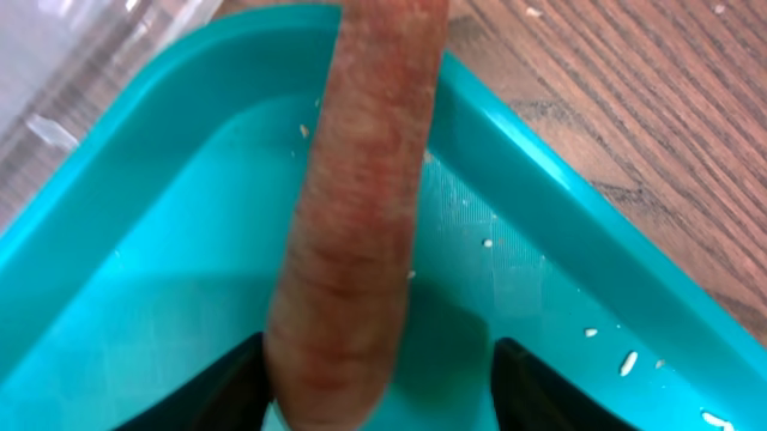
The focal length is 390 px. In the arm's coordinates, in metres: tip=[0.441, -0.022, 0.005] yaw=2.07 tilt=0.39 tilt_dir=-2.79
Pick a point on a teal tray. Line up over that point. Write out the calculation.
Teal tray: at (142, 247)
Where the gripper would land: (380, 354)
Offset right in the picture ≈ -0.060 m
Offset up in the picture ≈ 0.025 m
Picture right, in the arm's axes = (cos(yaw), sin(yaw)) = (cos(2.07), sin(2.07)) = (-0.479, 0.878)
Picture up, in the arm's axes = (-sin(yaw), cos(yaw)) = (-0.878, -0.479)
Move = offset right × picture right + offset up × picture up = -0.060 × (-0.479, 0.878) + 0.025 × (-0.878, -0.479) = (0.007, -0.065) m
Target = tip + move = (0.441, -0.022) + (0.007, -0.065) = (0.448, -0.087) m
Distance to move = √(0.007² + (-0.065)²) = 0.065 m
Lined up already (within 0.02 m)? 0.065 ≥ 0.02, so no
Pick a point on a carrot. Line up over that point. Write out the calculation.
Carrot: at (339, 303)
Where the gripper would land: (380, 354)
Offset right in the picture ≈ -0.009 m
Offset up in the picture ≈ 0.016 m
Picture right, in the arm's axes = (cos(yaw), sin(yaw)) = (cos(2.07), sin(2.07)) = (-0.479, 0.878)
Picture up, in the arm's axes = (-sin(yaw), cos(yaw)) = (-0.878, -0.479)
Move = offset right × picture right + offset up × picture up = -0.009 × (-0.479, 0.878) + 0.016 × (-0.878, -0.479) = (-0.010, -0.016) m
Target = tip + move = (0.441, -0.022) + (-0.010, -0.016) = (0.431, -0.038) m
Distance to move = √((-0.010)² + (-0.016)²) = 0.019 m
Lined up already (within 0.02 m)? 0.019 < 0.02, so yes
